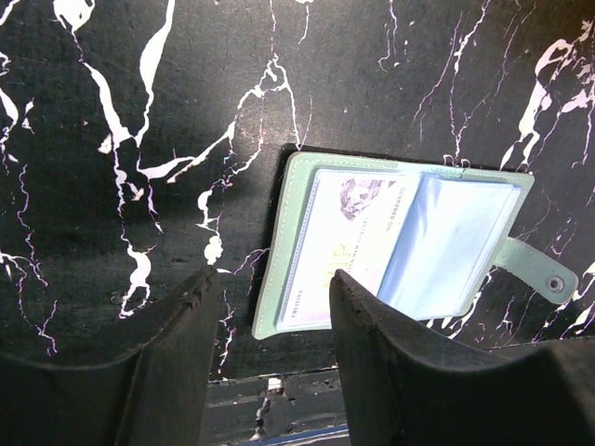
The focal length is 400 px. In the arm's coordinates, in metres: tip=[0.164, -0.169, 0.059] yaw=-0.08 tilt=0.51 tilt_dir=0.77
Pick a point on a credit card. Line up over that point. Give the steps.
Credit card: at (361, 200)
Going straight down, the gripper lands at: (240, 220)
Error right in the image ≈ 0.058 m
Error up in the image ≈ 0.005 m
Image right, in the arm's axes = (cos(yaw), sin(yaw)) = (cos(-0.08), sin(-0.08)) = (0.997, -0.080)
Image up, in the arm's axes = (-sin(yaw), cos(yaw)) = (0.080, 0.997)
Move = error right × image right + error up × image up = 0.058 × (0.997, -0.080) + 0.005 × (0.080, 0.997) = (0.058, 0.000) m
New position = tip + move = (0.164, -0.169) + (0.058, 0.000) = (0.222, -0.169) m
Distance to move = √(0.058² + 0.000²) = 0.058 m
Lined up to begin with (within 0.02 m)? 0.058 ≥ 0.02, so no
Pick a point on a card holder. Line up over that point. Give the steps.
Card holder: at (452, 242)
Going straight down, the gripper lands at: (240, 220)
Error right in the image ≈ 0.120 m
Error up in the image ≈ -0.030 m
Image right, in the arm's axes = (cos(yaw), sin(yaw)) = (cos(-0.08), sin(-0.08)) = (0.997, -0.080)
Image up, in the arm's axes = (-sin(yaw), cos(yaw)) = (0.080, 0.997)
Move = error right × image right + error up × image up = 0.120 × (0.997, -0.080) + (-0.030) × (0.080, 0.997) = (0.117, -0.040) m
New position = tip + move = (0.164, -0.169) + (0.117, -0.040) = (0.281, -0.209) m
Distance to move = √(0.117² + (-0.040)²) = 0.124 m
Lined up to begin with (within 0.02 m)? 0.124 ≥ 0.02, so no
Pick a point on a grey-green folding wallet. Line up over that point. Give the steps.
Grey-green folding wallet: at (545, 274)
Going straight down, the gripper lands at: (240, 220)
Error right in the image ≈ 0.178 m
Error up in the image ≈ -0.052 m
Image right, in the arm's axes = (cos(yaw), sin(yaw)) = (cos(-0.08), sin(-0.08)) = (0.997, -0.080)
Image up, in the arm's axes = (-sin(yaw), cos(yaw)) = (0.080, 0.997)
Move = error right × image right + error up × image up = 0.178 × (0.997, -0.080) + (-0.052) × (0.080, 0.997) = (0.173, -0.066) m
New position = tip + move = (0.164, -0.169) + (0.173, -0.066) = (0.337, -0.235) m
Distance to move = √(0.173² + (-0.066)²) = 0.185 m
Lined up to begin with (within 0.02 m)? 0.185 ≥ 0.02, so no
